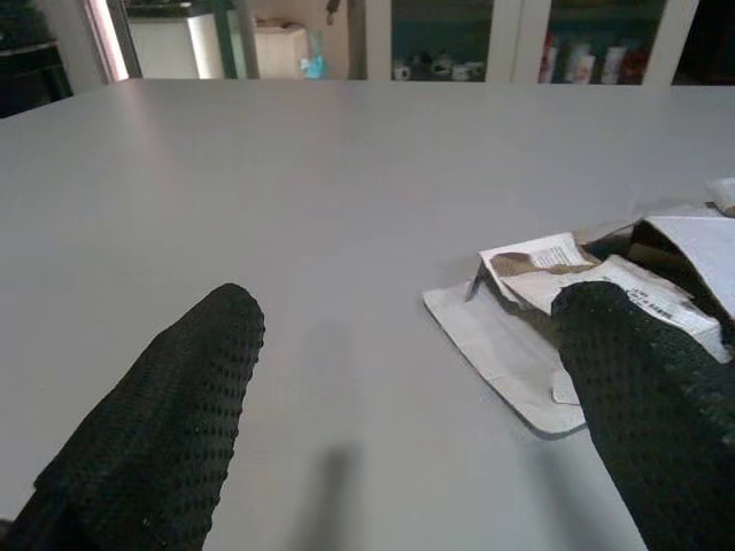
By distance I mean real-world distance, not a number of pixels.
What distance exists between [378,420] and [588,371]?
4.38 inches

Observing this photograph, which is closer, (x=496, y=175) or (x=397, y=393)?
(x=397, y=393)

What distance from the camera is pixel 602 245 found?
25.6cm

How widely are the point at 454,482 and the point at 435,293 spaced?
10.6cm

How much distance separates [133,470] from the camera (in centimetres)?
5.6

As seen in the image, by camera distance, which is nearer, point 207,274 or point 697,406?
point 697,406

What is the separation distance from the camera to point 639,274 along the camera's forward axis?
0.22m

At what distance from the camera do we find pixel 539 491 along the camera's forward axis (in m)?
0.16

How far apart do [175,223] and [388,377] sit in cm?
20.9

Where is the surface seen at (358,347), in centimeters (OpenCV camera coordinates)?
(-0.6, 3.3, 21.9)

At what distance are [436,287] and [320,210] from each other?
0.12m

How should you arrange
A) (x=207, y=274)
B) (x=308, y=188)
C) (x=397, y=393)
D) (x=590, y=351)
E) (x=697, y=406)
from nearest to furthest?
(x=697, y=406)
(x=590, y=351)
(x=397, y=393)
(x=207, y=274)
(x=308, y=188)

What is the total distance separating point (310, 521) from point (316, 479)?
0.049 feet

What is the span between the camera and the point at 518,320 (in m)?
0.22

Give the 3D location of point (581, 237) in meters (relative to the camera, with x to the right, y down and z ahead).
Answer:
(0.118, -0.022, 0.263)

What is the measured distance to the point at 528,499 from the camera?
6.18 inches

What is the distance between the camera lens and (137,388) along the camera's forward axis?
0.07 meters

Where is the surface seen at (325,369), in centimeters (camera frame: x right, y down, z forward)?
(-2.0, 4.1, 20.8)

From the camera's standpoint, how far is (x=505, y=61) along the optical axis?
3.550 ft

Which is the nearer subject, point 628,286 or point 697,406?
point 697,406

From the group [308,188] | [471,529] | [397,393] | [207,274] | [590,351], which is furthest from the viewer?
[308,188]

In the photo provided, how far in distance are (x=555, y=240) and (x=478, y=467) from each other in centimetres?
14.2

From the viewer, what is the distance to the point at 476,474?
6.49 inches
